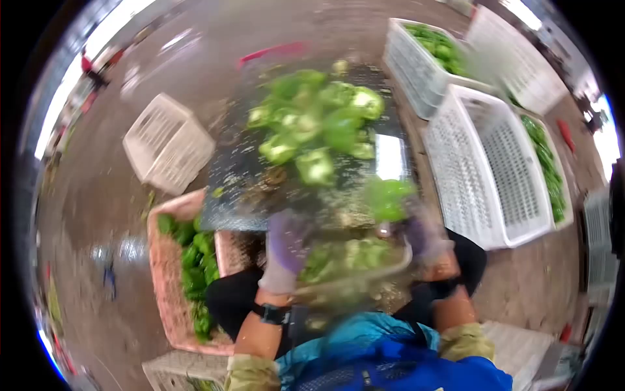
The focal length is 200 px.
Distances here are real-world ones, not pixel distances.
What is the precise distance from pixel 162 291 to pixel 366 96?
960mm

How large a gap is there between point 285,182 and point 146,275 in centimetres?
103.0

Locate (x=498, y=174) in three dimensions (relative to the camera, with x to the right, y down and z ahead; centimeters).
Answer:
(78.7, -15.0, 60.5)

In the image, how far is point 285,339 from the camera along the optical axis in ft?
1.01

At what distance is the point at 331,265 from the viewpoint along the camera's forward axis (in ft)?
1.91

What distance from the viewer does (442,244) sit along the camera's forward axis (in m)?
0.28

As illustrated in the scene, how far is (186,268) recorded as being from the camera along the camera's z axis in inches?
24.97

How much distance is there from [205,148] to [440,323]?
1.08 meters

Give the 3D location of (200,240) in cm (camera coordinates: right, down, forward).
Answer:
(-43.4, 11.5, 63.7)

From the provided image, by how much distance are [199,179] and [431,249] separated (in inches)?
39.11

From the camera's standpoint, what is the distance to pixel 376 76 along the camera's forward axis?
0.62 m

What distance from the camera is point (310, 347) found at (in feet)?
1.12

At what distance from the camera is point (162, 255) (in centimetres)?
56.2

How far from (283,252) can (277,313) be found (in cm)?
11.2

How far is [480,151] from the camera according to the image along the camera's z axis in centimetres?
39.2

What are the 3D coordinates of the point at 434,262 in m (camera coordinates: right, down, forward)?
(0.193, 0.089, 0.288)

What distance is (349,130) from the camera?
50.3 cm
